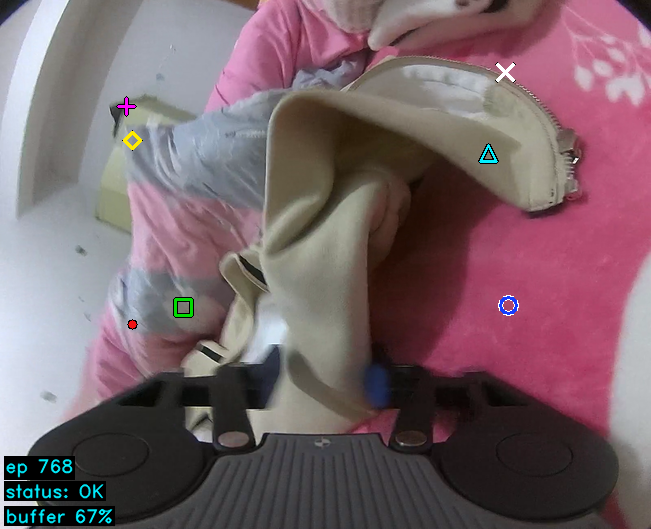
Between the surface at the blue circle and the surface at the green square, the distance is 22.6 in.
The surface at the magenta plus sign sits 61.3 in from the camera.
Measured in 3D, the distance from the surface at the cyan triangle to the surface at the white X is 4.0 in.
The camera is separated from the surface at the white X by 5.2 in.
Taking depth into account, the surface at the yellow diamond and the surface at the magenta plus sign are 66.8 in apart.
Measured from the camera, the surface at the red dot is 21.3 in away.
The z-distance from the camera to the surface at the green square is 21.9 in.
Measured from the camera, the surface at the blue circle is 3.8 in away.
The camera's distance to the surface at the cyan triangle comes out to 3.9 in.
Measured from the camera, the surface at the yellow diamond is 20.7 in away.
